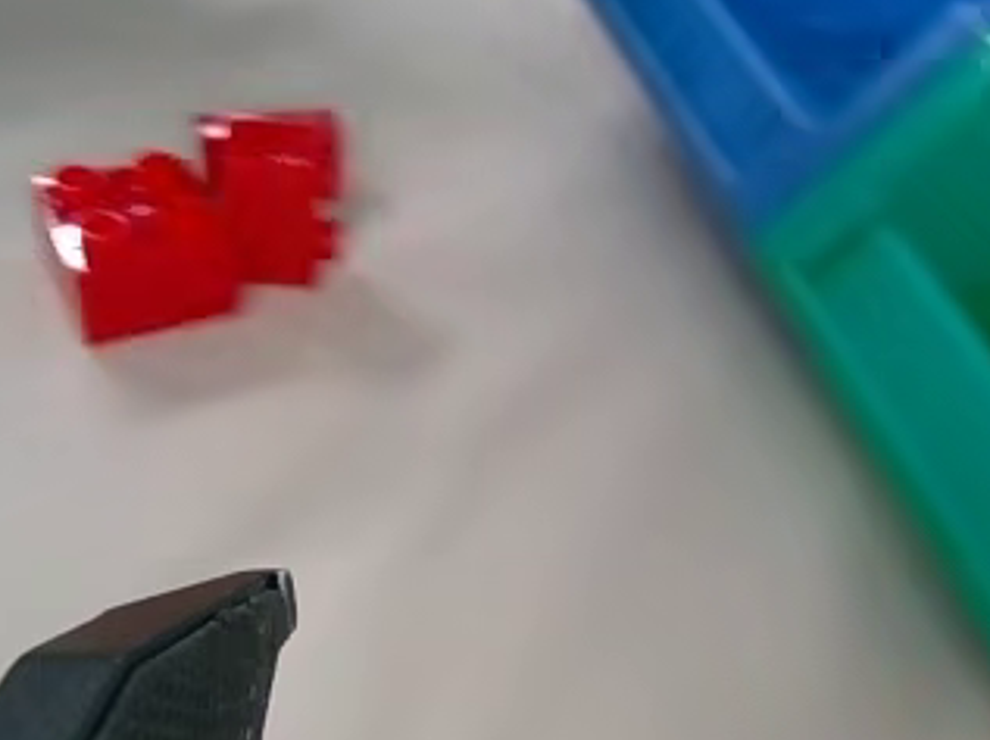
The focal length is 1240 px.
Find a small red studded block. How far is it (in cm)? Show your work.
Location: (135, 241)
Edges: (50, 262), (221, 226)
Size in pixels = sqrt((221 - 50)**2 + (262 - 226)**2) = 175 px
True size ~ 3.2 cm
Depth = focal length * true size / size in pixels = 1240 * 3.2 / 175 = 22.7 cm
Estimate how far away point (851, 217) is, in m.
0.244
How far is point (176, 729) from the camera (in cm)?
7.7
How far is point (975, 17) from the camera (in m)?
0.239
